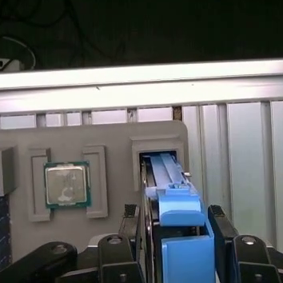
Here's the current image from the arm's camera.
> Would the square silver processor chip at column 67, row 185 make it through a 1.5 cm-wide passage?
no
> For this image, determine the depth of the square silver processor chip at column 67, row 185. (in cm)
26
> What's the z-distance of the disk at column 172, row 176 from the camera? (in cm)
18
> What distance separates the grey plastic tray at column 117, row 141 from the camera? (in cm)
27
